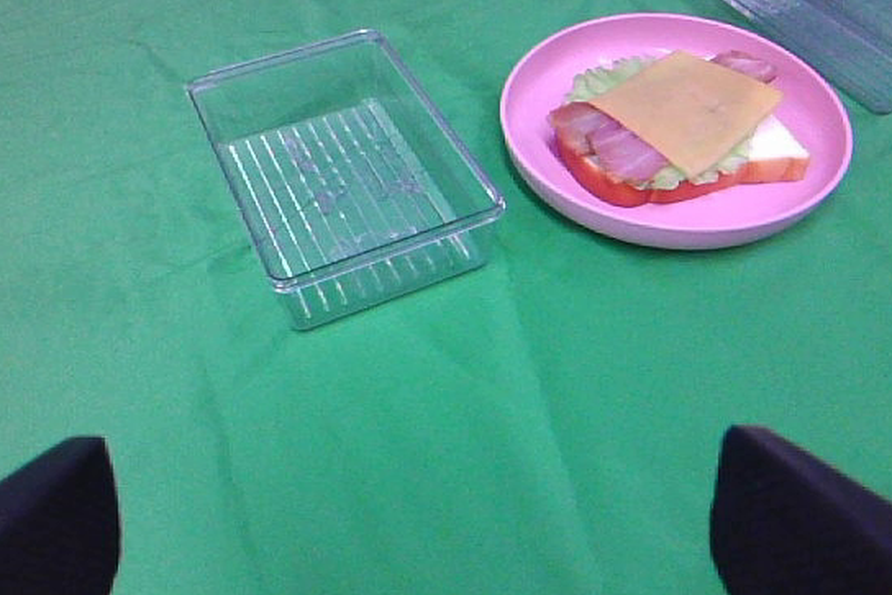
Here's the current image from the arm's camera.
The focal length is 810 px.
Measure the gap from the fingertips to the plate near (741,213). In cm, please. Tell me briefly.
About 41.3 cm.
